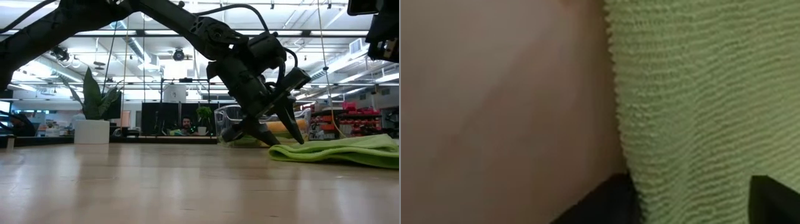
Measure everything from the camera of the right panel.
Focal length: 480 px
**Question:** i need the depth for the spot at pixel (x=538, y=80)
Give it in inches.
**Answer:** 3.4 in

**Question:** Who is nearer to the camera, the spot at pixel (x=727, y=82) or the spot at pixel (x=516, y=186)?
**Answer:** the spot at pixel (x=516, y=186)

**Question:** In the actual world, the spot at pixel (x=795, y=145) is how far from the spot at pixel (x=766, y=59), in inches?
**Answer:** 1.1 in

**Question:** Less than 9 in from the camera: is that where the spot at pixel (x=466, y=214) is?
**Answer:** yep

